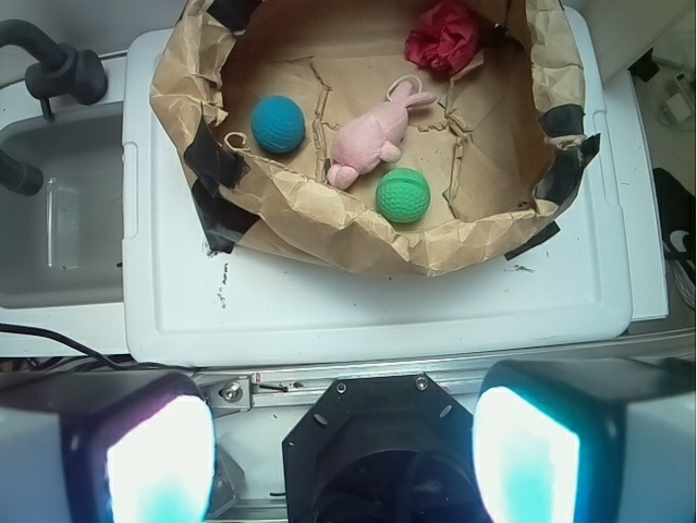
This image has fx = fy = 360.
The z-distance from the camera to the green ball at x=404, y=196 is 0.259 m.
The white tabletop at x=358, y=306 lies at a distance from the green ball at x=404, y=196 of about 0.095 m.
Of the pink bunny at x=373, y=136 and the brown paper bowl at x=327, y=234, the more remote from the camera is the pink bunny.
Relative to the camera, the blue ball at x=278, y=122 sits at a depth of 0.269 m.
